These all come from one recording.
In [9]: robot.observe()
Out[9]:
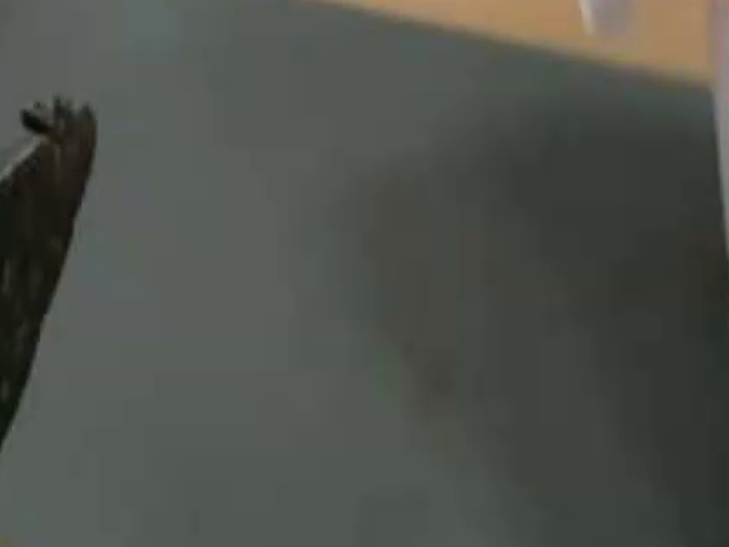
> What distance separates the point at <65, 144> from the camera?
Approx. 0.123 m
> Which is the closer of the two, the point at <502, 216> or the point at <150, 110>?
The point at <502, 216>
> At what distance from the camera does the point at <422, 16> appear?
Approx. 0.618 m
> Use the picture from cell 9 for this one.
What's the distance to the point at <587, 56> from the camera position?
Approx. 0.570 m
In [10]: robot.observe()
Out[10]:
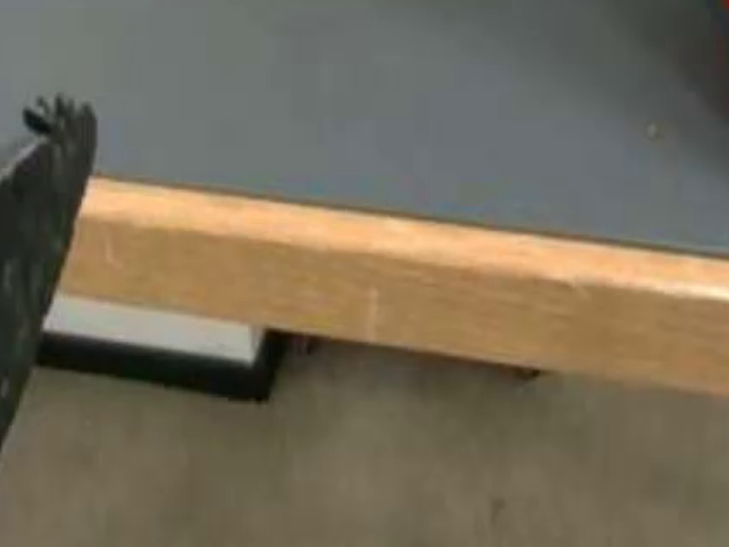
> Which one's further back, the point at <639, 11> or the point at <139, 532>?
The point at <139, 532>
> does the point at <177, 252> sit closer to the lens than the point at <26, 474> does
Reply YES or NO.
YES
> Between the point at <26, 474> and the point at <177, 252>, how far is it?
Approx. 1.092 m
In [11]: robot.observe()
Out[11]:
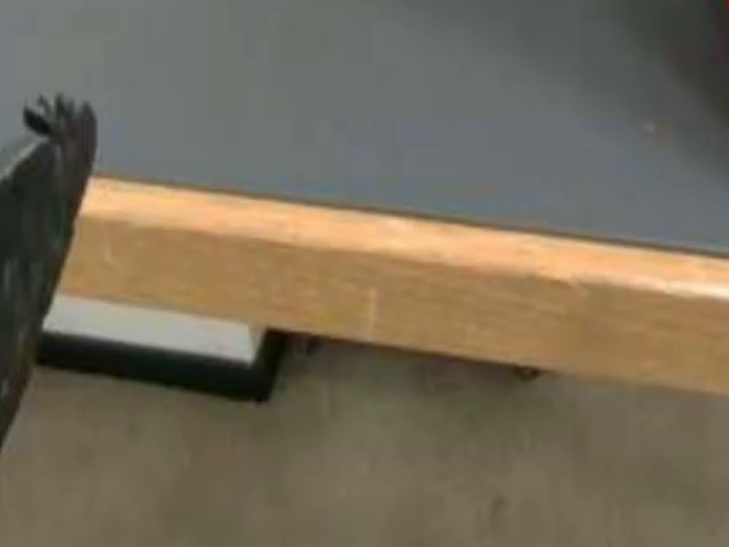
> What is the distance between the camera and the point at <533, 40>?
Approx. 0.287 m
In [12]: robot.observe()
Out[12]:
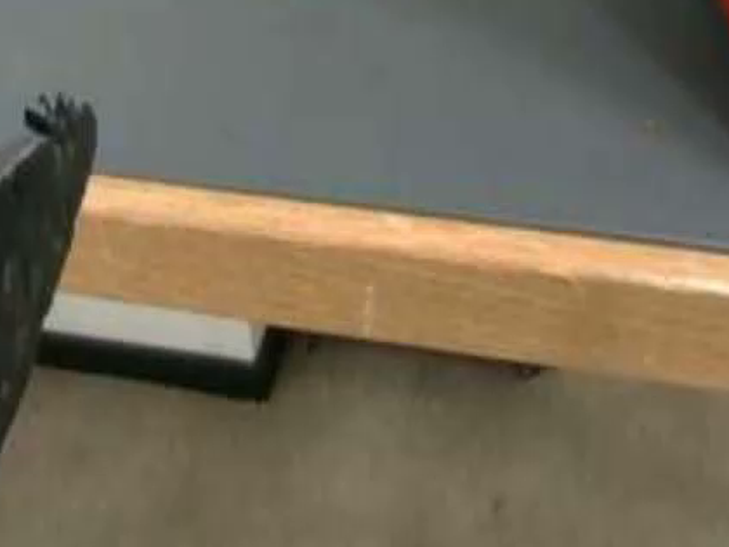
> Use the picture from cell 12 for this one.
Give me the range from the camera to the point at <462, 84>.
Approx. 0.264 m
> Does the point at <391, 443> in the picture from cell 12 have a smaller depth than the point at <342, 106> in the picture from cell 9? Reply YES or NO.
NO
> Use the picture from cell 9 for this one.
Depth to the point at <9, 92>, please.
Approx. 0.530 m
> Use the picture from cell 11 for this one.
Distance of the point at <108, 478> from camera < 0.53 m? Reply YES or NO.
NO
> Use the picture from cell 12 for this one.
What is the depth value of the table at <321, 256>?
Approx. 0.215 m
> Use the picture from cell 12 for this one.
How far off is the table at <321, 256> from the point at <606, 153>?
Approx. 0.084 m
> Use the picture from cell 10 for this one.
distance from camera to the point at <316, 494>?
Approx. 1.171 m
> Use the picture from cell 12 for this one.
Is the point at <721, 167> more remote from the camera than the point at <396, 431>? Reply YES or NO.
NO
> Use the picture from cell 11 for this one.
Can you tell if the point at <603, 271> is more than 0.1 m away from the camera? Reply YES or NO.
YES
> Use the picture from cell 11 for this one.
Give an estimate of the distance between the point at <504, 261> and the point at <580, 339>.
Approx. 0.023 m
